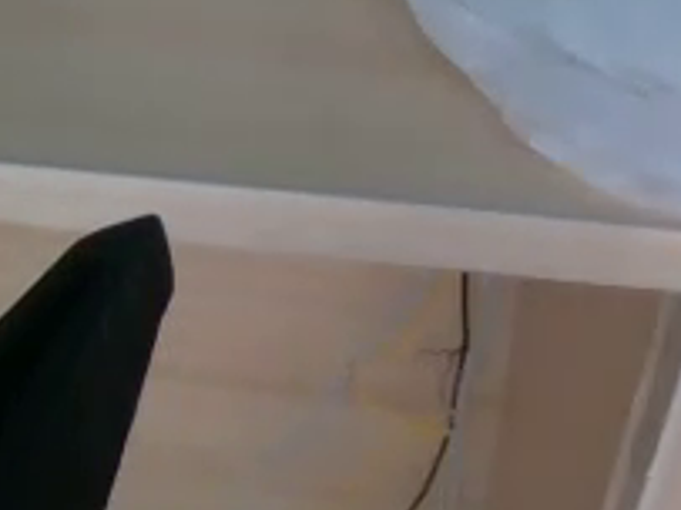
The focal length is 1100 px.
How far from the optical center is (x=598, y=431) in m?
0.374

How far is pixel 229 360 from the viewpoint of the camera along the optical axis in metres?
0.947

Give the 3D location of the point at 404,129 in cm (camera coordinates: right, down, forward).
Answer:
(1.7, -3.0, 26.7)

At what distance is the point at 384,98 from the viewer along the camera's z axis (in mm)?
278

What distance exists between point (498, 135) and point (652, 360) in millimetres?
87

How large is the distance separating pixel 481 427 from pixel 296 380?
16.0 cm

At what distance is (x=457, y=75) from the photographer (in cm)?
28.5

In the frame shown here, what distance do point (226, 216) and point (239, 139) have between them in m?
0.023

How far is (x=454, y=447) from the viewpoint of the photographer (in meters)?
0.953

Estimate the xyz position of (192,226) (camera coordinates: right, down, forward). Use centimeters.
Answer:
(-3.0, -0.6, 25.4)

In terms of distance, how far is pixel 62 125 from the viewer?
10.60 inches

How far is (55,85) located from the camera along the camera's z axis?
283 mm

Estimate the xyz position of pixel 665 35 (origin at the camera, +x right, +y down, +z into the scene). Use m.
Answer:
(0.068, -0.045, 0.221)

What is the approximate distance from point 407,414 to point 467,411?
0.063 m

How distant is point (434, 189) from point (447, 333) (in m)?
0.639

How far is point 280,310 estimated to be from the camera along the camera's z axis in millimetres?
895

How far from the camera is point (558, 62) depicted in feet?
0.799

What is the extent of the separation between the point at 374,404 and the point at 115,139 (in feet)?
2.332
